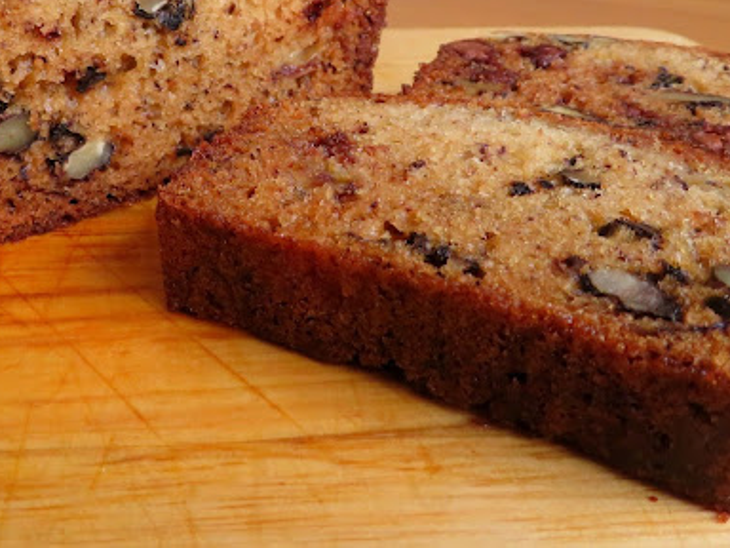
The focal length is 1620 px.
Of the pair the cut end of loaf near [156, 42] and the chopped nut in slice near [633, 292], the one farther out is the cut end of loaf.
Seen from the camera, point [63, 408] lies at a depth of 25 centimeters.
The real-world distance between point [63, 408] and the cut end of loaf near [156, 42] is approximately 8 centimeters.
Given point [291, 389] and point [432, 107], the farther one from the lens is point [432, 107].
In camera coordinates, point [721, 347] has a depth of 24 centimeters.
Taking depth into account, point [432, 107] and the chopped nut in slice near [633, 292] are 6 centimeters apart.
